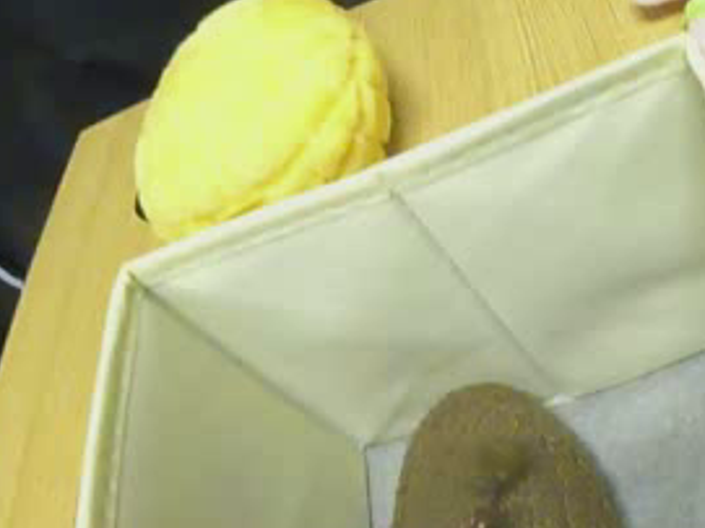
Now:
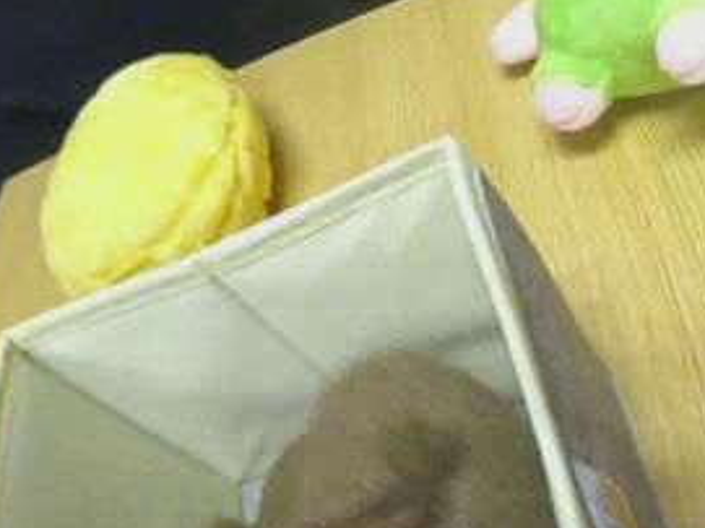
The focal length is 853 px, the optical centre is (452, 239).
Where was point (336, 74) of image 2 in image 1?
[452, 17]
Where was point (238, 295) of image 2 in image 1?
[418, 215]
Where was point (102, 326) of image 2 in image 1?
[250, 255]
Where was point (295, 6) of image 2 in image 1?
out of view
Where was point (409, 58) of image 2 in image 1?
[531, 1]
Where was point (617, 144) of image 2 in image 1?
out of view
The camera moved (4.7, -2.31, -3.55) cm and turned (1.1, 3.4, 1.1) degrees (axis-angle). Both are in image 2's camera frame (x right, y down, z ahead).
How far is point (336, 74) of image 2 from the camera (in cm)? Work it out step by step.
Same point in image 1: (452, 17)
Lens distortion: too large to triangulate
Depth by eye ≈ 61.2 cm
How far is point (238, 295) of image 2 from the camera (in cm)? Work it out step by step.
Same point in image 1: (418, 215)
Lens distortion: too large to triangulate
Depth by eye ≈ 27.5 cm
